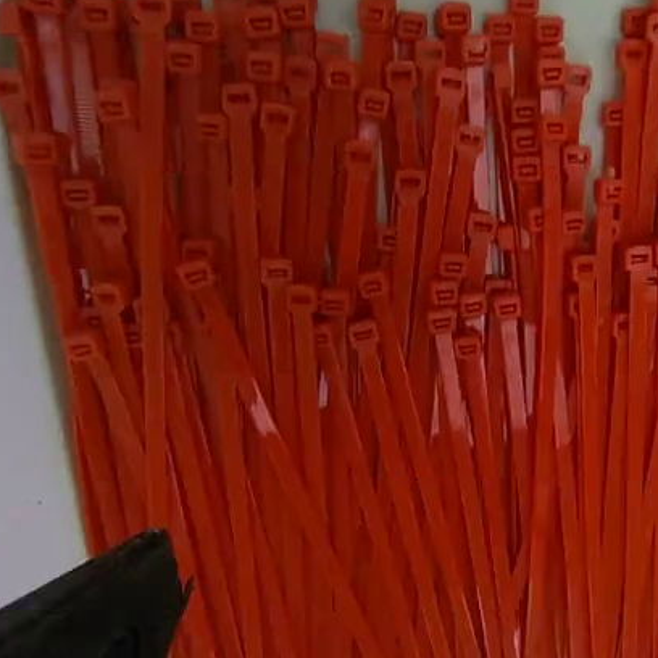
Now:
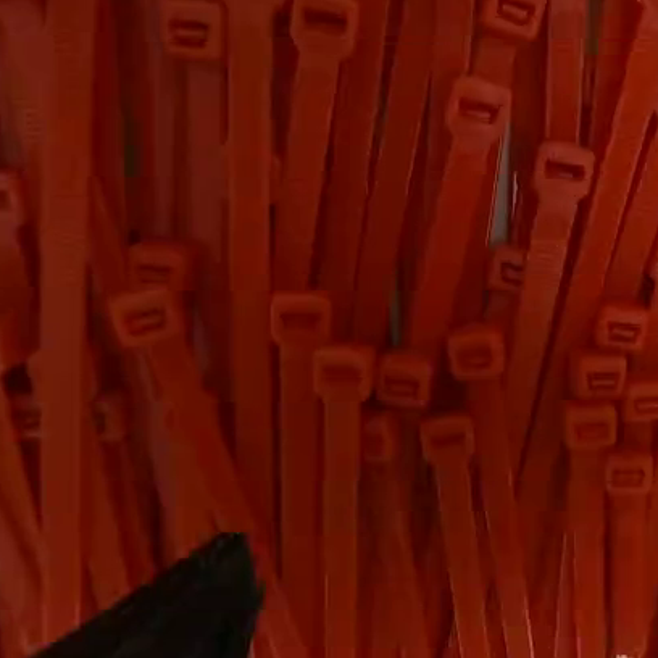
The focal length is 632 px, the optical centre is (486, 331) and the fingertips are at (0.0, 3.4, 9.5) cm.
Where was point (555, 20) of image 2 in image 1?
[398, 106]
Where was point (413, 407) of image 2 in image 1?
[341, 315]
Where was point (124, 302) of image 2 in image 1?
[184, 267]
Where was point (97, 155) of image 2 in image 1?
[164, 194]
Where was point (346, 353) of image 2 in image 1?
[302, 288]
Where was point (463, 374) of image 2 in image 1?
[367, 296]
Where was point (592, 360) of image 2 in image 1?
[438, 283]
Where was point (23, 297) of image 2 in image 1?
[127, 271]
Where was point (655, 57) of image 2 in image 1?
[449, 121]
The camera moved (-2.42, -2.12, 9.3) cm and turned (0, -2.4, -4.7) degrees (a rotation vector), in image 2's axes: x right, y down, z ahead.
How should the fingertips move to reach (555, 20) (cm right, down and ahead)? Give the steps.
Match in image 1: (398, 106)
Lens distortion: small
Corrected for the turn = (398, 106) rotated by (0, 2.4, 4.7) degrees = (443, 102)
Disparity in x = 443 − 555 = -112 px
Pixels from centre = 443 − 486 = -43 px
Depth = (focal length × move right − pixels from centre × move ahead) / disparity = (632 × (-2.42) − (-43) × 9.3) / (-112) = (-1529.44 − (-399.9)) / (-112) = -1129.54 / (-112) = 10.1 cm
Right of the camera = (x − centre x) × depth / focal length = (555 − 486) × 10.1 / 632 = 1.1 cm
Down from the camera = (y − centre y) × depth / focal length = (20 − 331) × 10.1 / 632 = -5.0 cm
From the fingertips = (right, down, depth) − fingertips = (1.1, -5.0, 10.1) − (0.0, 3.4, 9.5) = (1.1, -8.4, 0.6) cm
Between the fingers? no
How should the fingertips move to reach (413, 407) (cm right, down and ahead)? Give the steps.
Match in image 1: (341, 315)
Lens distortion: small
Corrected for the turn = (341, 315) rotated by (0, 2.4, 4.7) degrees = (370, 304)
Disparity in y = 304 − 407 = -103 px
Pixels from centre = 304 − 331 = -27 px
Depth = (focal length × move down − pixels from centre × move ahead) / disparity = (632 × (-2.12) − (-27) × 9.3) / (-103) = (-1339.84 − (-251.1)) / (-103) = -1088.74 / (-103) = 10.6 cm
Right of the camera = (x − centre x) × depth / focal length = (413 − 486) × 10.6 / 632 = -1.2 cm
Down from the camera = (y − centre y) × depth / focal length = (407 − 331) × 10.6 / 632 = 1.3 cm
From the fingertips = (right, down, depth) − fingertips = (-1.2, 1.3, 10.6) − (0.0, 3.4, 9.5) = (-1.2, -2.1, 1.1) cm
Between the fingers? no
